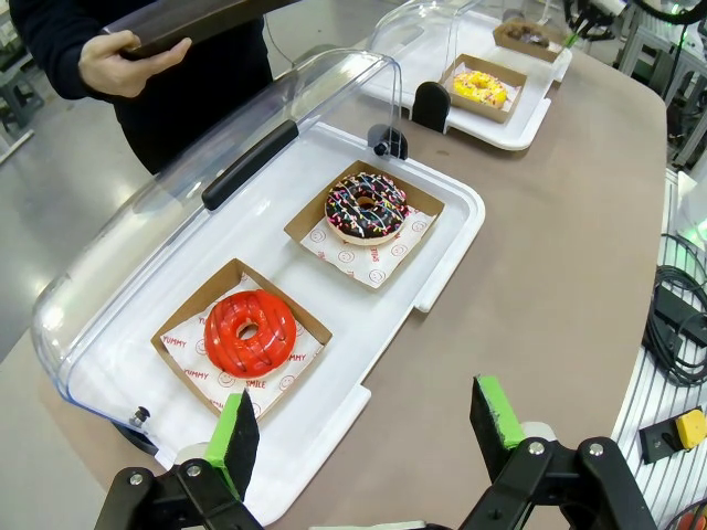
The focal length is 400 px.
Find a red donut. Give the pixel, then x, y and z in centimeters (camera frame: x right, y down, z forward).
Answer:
(249, 332), at (-10.2, 6.1, 38.3)

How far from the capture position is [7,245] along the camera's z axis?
1.594m

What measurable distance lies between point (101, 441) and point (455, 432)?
377 millimetres

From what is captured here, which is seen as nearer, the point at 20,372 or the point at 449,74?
the point at 20,372

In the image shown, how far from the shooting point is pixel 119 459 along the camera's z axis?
34.1 centimetres

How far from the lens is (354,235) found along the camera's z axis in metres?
0.439

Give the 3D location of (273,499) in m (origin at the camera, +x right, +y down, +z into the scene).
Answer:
(-0.071, 0.206, 0.315)

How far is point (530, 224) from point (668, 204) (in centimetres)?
53.3

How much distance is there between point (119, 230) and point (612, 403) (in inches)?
19.87

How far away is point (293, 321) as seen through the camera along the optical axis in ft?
1.264

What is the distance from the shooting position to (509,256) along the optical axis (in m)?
0.459

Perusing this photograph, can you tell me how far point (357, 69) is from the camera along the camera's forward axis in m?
0.360

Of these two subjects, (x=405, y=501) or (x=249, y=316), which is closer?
(x=405, y=501)

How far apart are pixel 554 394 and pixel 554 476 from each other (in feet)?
1.116

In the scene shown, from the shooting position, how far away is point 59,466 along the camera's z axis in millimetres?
328

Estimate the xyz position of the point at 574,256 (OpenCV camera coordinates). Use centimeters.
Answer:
(28.5, -1.8, 45.9)

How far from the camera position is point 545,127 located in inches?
23.06

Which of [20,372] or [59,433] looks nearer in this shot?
[59,433]
